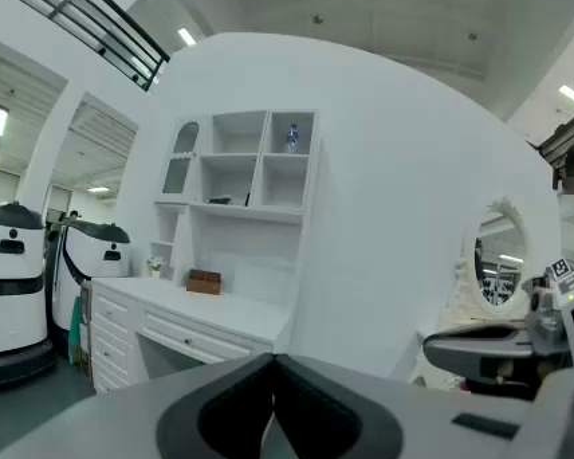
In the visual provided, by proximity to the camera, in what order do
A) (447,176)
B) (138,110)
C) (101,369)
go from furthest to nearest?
(138,110), (447,176), (101,369)

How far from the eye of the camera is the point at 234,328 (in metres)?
0.61

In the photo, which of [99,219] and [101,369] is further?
[99,219]

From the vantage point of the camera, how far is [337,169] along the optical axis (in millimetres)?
1274

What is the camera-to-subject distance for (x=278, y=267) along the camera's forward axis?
1.23m

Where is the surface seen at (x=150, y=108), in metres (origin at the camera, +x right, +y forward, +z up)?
(-1.521, 1.912, 1.463)

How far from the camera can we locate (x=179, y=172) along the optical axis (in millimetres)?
1187

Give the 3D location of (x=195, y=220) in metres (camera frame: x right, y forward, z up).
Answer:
(-0.577, 1.205, 0.065)

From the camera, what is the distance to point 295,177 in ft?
4.28

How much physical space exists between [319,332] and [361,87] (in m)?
1.74

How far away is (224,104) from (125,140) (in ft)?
6.93

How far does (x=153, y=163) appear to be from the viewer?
1723 millimetres

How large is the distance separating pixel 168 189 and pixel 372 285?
1.38 metres

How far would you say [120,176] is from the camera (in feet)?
10.76

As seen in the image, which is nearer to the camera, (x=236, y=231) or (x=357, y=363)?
(x=357, y=363)

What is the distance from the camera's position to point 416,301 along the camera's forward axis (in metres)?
1.02

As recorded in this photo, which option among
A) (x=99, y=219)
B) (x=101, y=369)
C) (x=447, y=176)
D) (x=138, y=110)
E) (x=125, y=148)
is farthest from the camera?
(x=99, y=219)

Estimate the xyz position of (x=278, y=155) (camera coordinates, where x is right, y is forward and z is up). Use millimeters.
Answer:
(-44, 1090, 408)

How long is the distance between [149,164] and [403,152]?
7.063ft

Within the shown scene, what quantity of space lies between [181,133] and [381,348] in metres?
1.88

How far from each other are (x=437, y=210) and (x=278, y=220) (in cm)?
98.0

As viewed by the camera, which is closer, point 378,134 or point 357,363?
point 357,363

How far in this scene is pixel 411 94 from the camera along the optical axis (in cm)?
129.0
